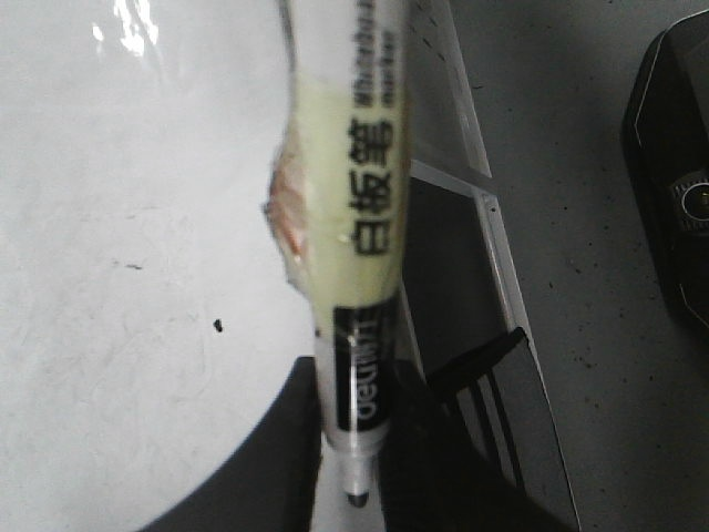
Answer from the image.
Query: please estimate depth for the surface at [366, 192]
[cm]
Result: Depth: 7.4 cm.
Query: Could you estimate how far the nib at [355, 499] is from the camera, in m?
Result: Approximately 0.100 m.
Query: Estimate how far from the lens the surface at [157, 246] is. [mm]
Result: Looks like 152 mm.
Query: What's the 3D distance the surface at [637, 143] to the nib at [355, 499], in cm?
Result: Somewhere around 89.2 cm.
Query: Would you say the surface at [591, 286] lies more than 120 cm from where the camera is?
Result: Nope
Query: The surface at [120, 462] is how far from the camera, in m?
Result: Depth: 0.137 m.
